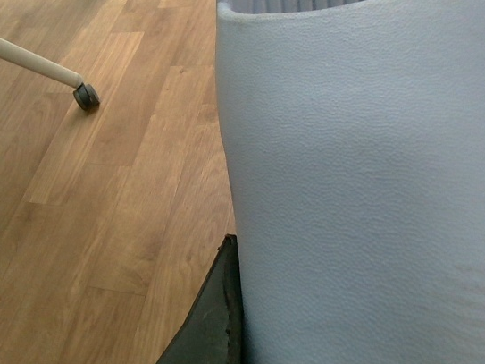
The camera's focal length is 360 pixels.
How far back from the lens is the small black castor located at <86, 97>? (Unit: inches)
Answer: 32 in.
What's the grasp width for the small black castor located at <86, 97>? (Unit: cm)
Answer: 5 cm.
